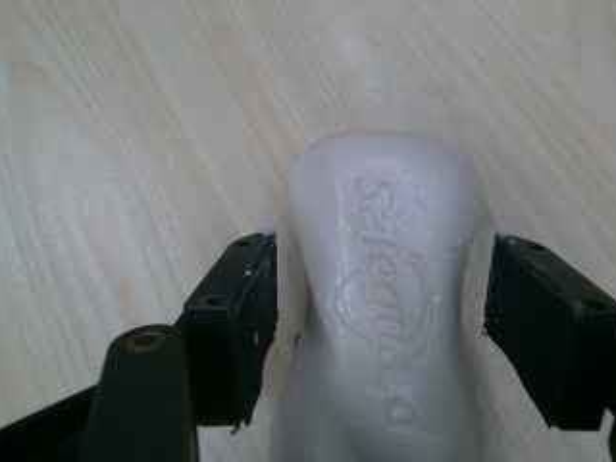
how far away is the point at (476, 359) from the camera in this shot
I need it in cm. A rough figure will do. 12cm.
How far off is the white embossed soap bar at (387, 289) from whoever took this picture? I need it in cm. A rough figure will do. 8cm.
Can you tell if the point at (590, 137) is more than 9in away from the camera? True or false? False.
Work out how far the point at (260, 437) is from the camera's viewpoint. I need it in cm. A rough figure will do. 11cm.
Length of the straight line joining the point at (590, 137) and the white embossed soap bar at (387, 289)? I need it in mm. 107mm.
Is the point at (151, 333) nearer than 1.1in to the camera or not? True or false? False.
